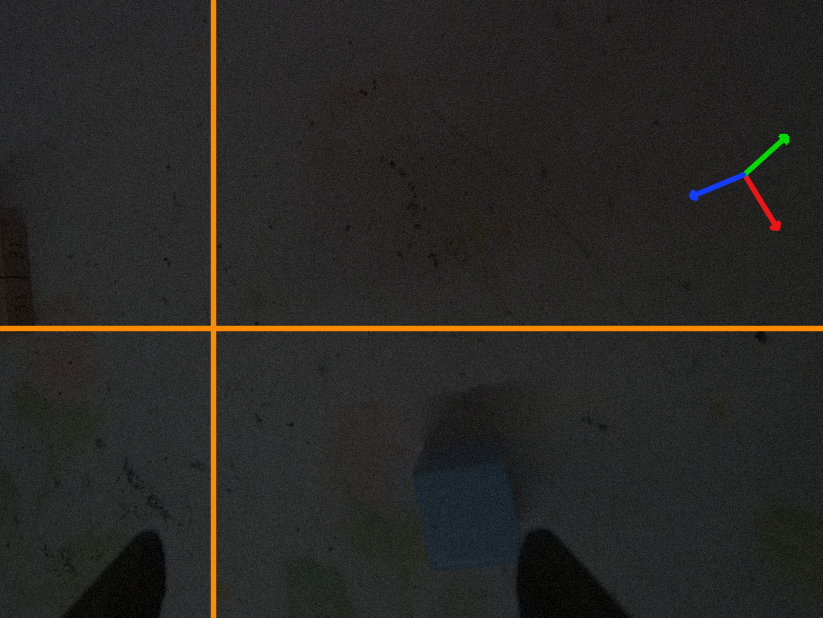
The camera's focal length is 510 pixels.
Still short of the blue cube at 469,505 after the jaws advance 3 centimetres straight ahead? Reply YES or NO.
YES
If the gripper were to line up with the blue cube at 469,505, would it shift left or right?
right
